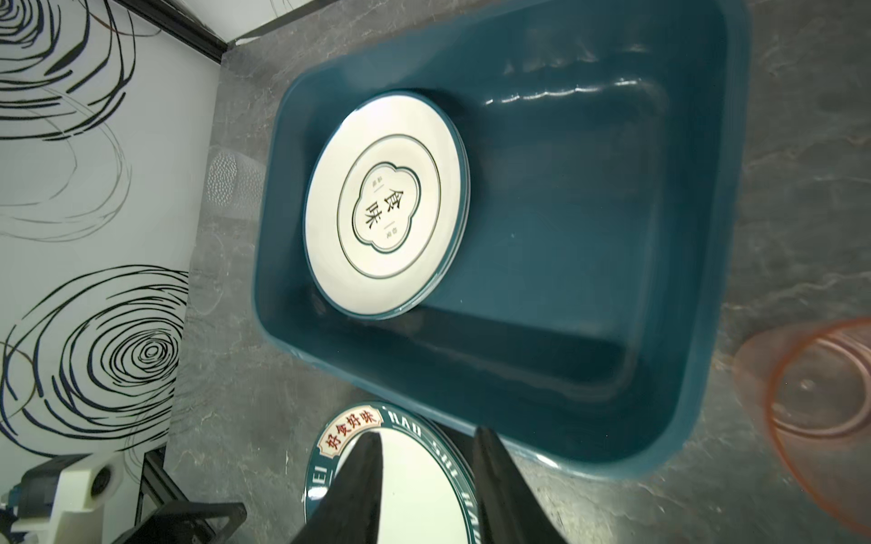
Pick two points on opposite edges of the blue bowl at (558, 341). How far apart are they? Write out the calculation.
Actual size: about 35.6 cm
Opposite edges: (266, 188), (729, 245)
Size in the image = sqrt((729 - 266)^2 + (245 - 188)^2) = 466 px
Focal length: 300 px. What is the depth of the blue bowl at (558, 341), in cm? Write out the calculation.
Distance from the camera = focal length * actual size / size in the image = 300 * 35.6 / 466 = 22.9 cm
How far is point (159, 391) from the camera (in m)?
0.59
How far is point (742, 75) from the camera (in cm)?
13.0
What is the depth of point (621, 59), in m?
0.20
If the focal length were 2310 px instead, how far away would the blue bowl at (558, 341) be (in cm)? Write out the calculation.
Distance from the camera = focal length * actual size / size in the image = 2310 * 35.6 / 466 = 176.5 cm
